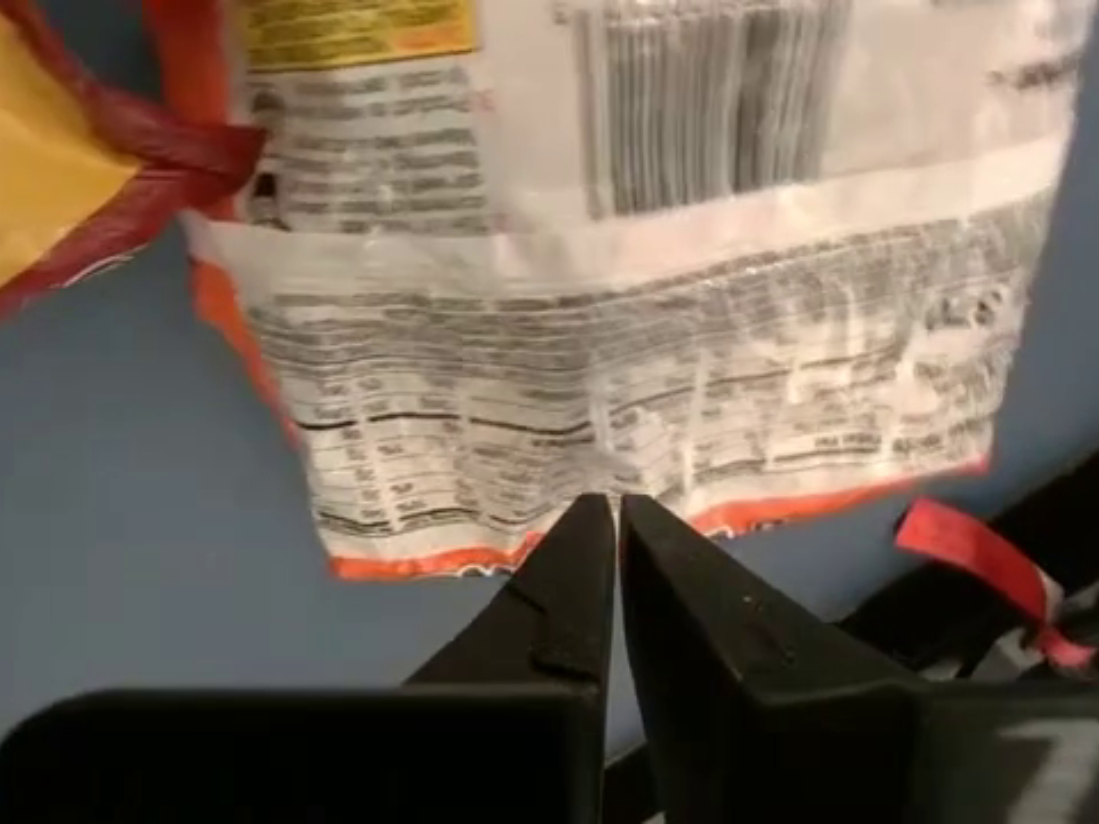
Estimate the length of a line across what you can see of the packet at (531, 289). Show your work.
Actual size ~ 12.4 cm
Endpoints: (198, 289), (1029, 289)
Size in pixels = 1029 - 198 = 831 px
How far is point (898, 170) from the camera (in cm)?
9.7
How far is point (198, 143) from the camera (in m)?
0.090
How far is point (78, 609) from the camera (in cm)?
16.8
